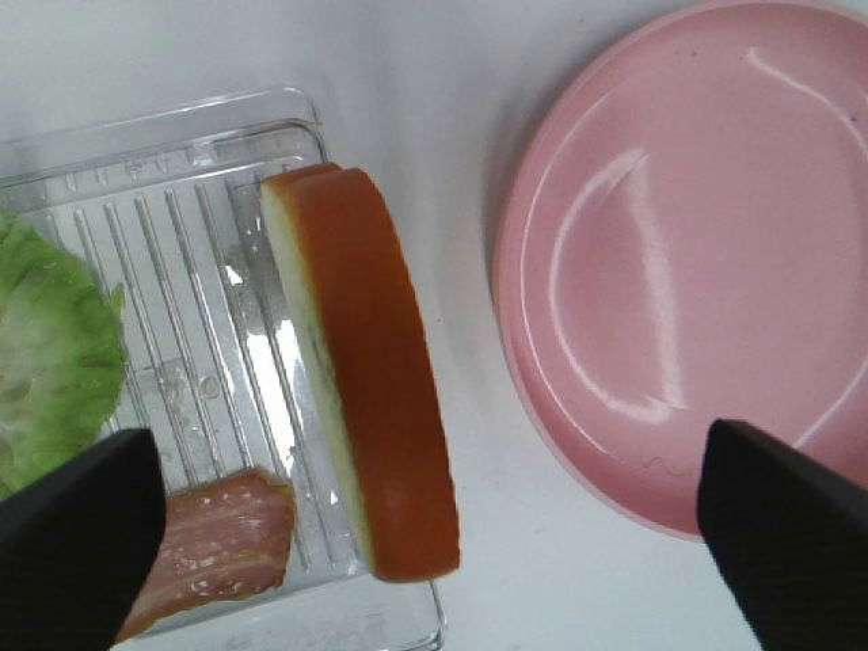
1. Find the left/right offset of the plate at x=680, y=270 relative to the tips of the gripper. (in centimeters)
10.5 centimeters right
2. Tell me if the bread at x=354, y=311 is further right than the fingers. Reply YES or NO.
NO
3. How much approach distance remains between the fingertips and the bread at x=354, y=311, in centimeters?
1.6 centimeters
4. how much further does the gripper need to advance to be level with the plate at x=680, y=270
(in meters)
0.160 meters
